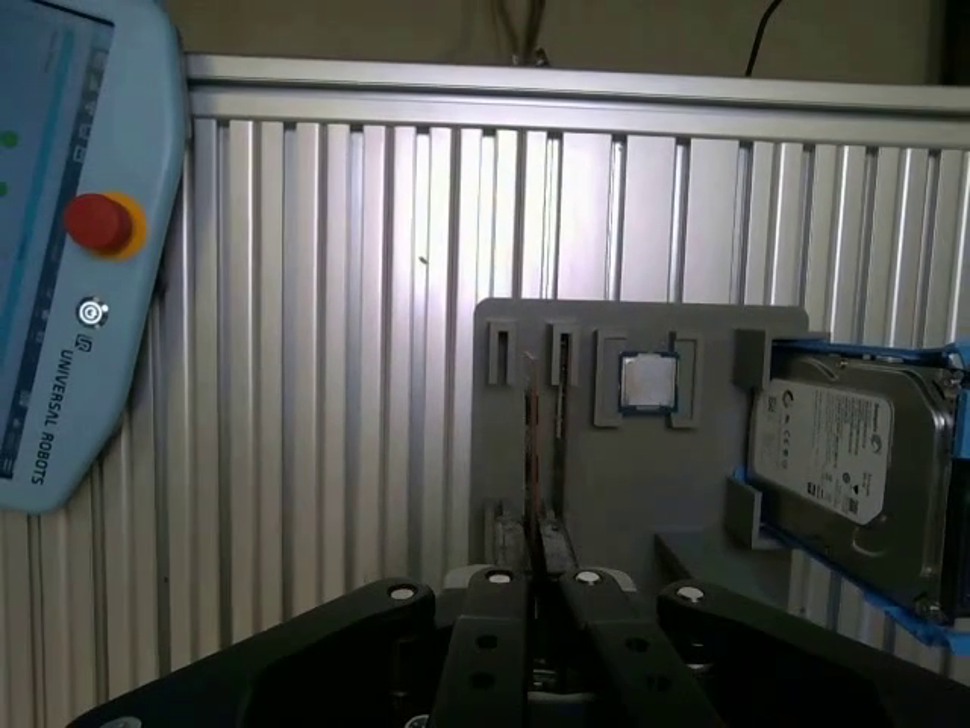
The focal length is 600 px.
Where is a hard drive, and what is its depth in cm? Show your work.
Location: (857, 433)
Edges: (859, 346), (859, 581)
Apparent size = 581 - 346 = 235 px
Real size ~ 10.7 cm
Depth = focal length * real size / apparent size = 600 * 10.7 / 235 = 27.3 cm
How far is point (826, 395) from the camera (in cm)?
29.3
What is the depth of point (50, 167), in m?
0.323
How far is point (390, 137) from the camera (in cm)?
35.9
